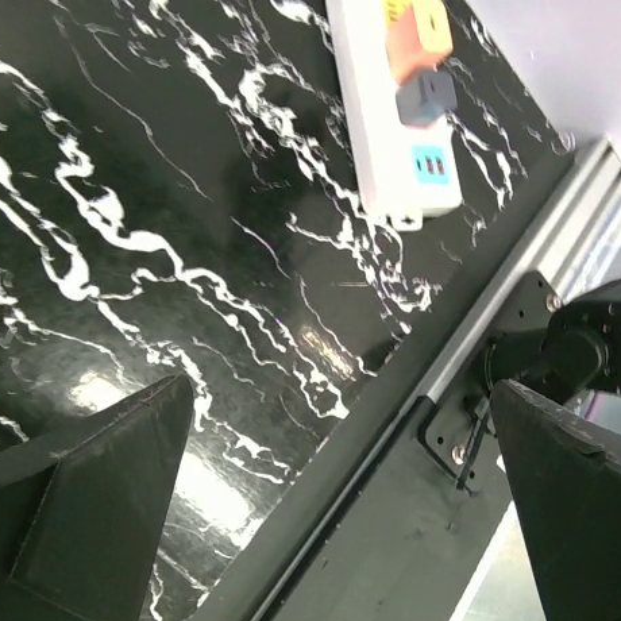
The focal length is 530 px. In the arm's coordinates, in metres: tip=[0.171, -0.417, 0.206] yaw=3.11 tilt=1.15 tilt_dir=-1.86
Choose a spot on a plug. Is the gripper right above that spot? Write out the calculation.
Plug: at (420, 34)
Going straight down, the gripper lands at: (180, 420)
Error right in the image ~ 0.119 m
Error up in the image ~ 0.261 m
Image right, in the arm's axes = (cos(yaw), sin(yaw)) = (cos(3.11), sin(3.11)) = (-1.000, 0.032)
Image up, in the arm's axes = (-sin(yaw), cos(yaw)) = (-0.032, -1.000)
Move = error right * image right + error up * image up = 0.119 * (-1.000, 0.032) + 0.261 * (-0.032, -1.000) = (-0.127, -0.257) m
Goal = tip + move = (0.171, -0.417) + (-0.127, -0.257) = (0.044, -0.674) m
Length of the move = sqrt((-0.127)**2 + (-0.257)**2) = 0.287 m
Lined up (within 0.02 m)? 0.287 >= 0.02, so no
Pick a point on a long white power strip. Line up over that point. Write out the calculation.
Long white power strip: at (405, 165)
Going straight down, the gripper lands at: (180, 420)
Error right in the image ~ 0.139 m
Error up in the image ~ 0.189 m
Image right, in the arm's axes = (cos(yaw), sin(yaw)) = (cos(3.11), sin(3.11)) = (-1.000, 0.032)
Image up, in the arm's axes = (-sin(yaw), cos(yaw)) = (-0.032, -1.000)
Move = error right * image right + error up * image up = 0.139 * (-1.000, 0.032) + 0.189 * (-0.032, -1.000) = (-0.145, -0.185) m
Goal = tip + move = (0.171, -0.417) + (-0.145, -0.185) = (0.026, -0.602) m
Length of the move = sqrt((-0.145)**2 + (-0.185)**2) = 0.235 m
Lined up before the move (within 0.02 m)? 0.235 >= 0.02, so no
